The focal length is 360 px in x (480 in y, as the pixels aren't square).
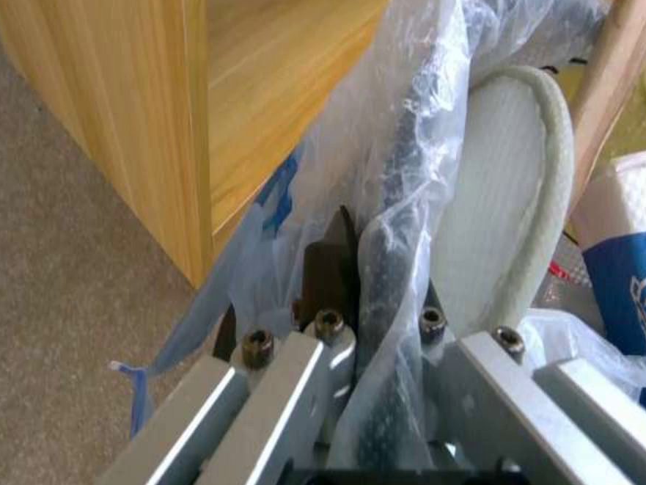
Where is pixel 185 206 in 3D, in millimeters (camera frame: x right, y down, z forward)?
(-119, -23, 310)

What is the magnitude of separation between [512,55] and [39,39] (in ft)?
1.39

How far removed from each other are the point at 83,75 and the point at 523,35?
13.75 inches

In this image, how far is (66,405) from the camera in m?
0.34

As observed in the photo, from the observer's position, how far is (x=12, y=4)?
0.35m

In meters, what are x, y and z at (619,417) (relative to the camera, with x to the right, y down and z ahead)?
(0.057, 0.025, 0.068)

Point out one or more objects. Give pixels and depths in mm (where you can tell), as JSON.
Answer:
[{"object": "white slipper", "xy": [508, 193]}, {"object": "blue-white cup", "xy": [640, 265]}, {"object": "wooden stick", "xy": [617, 67], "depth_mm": 146}]

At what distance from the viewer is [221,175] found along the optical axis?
37.3 cm

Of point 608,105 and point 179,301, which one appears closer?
point 608,105

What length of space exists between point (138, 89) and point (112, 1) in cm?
4.7

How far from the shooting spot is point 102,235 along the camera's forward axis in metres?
0.41

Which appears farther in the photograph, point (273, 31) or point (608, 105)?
point (273, 31)

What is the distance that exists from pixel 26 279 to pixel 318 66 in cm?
38.8

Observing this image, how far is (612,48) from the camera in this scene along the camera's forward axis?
0.14 meters

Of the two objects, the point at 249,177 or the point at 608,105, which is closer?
the point at 608,105

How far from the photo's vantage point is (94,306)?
378 mm

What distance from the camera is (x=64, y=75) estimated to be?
35.3 centimetres

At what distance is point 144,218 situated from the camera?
1.341 feet
